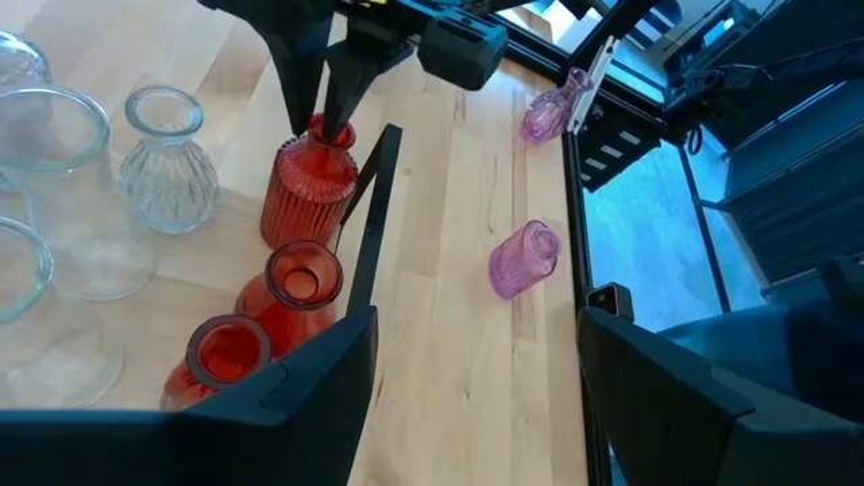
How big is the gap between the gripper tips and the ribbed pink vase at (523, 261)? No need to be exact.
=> 35 centimeters.
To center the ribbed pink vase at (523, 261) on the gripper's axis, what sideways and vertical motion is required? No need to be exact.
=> Right by 8 centimeters, down by 11 centimeters.
